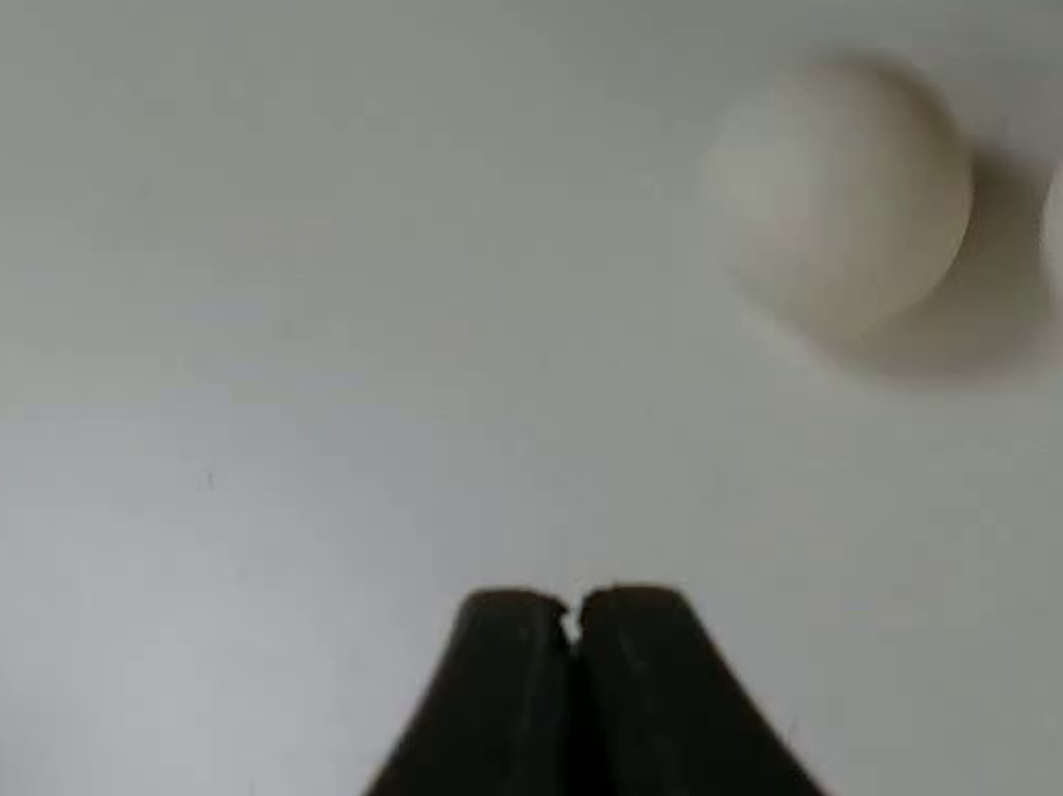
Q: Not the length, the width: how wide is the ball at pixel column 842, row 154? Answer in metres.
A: 0.037
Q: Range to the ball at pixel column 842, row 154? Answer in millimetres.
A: 262
